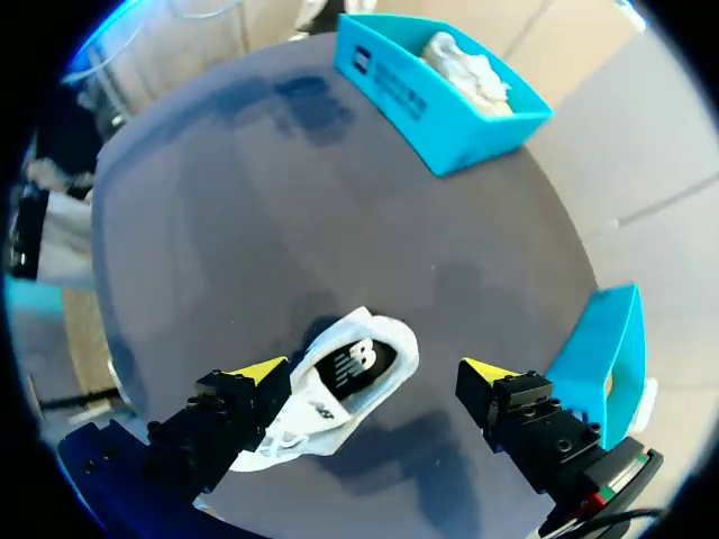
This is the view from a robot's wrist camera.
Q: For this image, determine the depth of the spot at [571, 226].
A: 0.43 m.
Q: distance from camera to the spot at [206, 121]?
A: 0.29 m.
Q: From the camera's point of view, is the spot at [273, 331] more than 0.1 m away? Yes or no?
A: Yes.
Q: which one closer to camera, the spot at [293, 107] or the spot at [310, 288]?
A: The spot at [310, 288].
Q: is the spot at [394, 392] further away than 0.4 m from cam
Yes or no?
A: No.
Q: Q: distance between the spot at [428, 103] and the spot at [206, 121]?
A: 0.40 m.
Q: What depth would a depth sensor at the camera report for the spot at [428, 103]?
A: 0.26 m.
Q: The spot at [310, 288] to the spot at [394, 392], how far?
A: 0.17 m.
